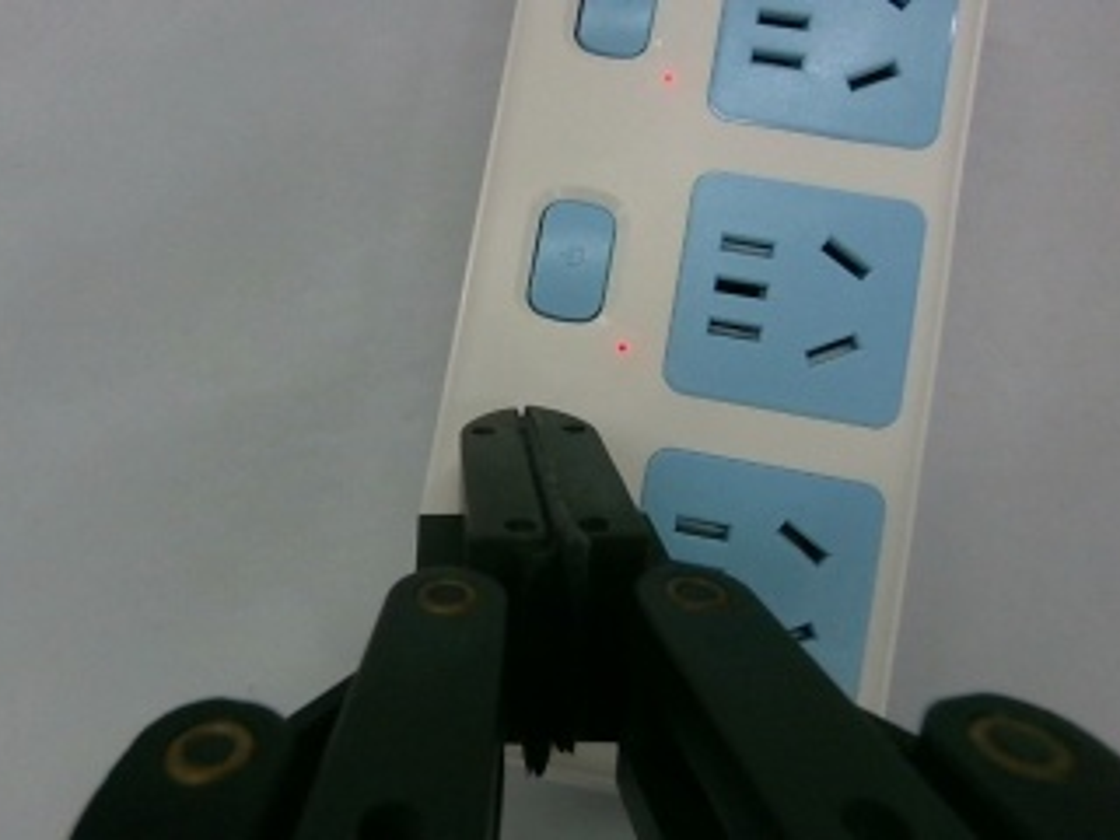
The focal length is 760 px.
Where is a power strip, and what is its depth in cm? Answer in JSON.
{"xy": [719, 299], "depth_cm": 11.2}
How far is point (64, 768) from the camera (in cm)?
14.1
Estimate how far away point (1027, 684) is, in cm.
13.4
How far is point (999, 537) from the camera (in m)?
0.14
